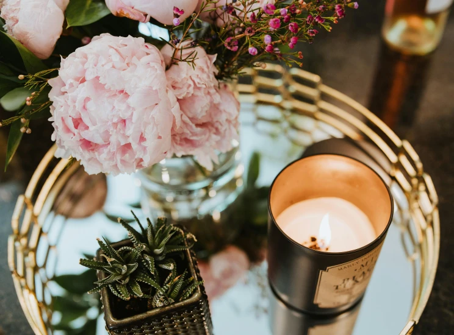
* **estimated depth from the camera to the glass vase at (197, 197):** 64.5 cm
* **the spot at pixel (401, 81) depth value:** 75.8 cm
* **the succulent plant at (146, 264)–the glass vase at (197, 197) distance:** 16.3 cm
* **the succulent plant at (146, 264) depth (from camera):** 48.9 cm
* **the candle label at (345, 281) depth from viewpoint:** 50.2 cm
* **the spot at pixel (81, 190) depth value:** 66.7 cm
